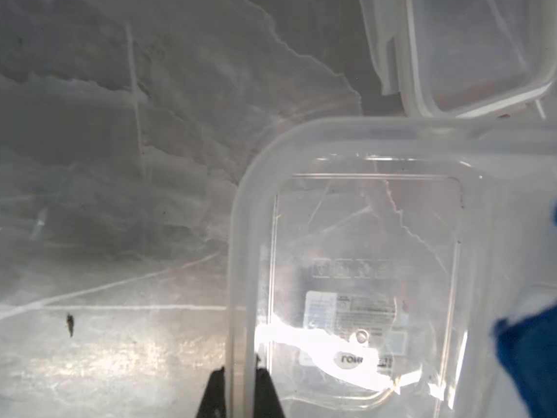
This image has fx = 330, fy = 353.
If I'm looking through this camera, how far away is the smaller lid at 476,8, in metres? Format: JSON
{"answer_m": 0.173}
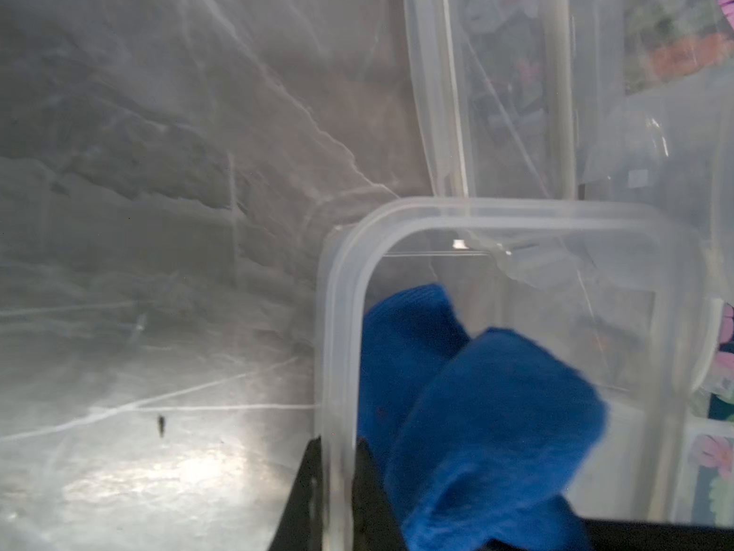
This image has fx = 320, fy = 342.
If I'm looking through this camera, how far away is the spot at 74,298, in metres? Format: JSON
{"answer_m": 0.099}
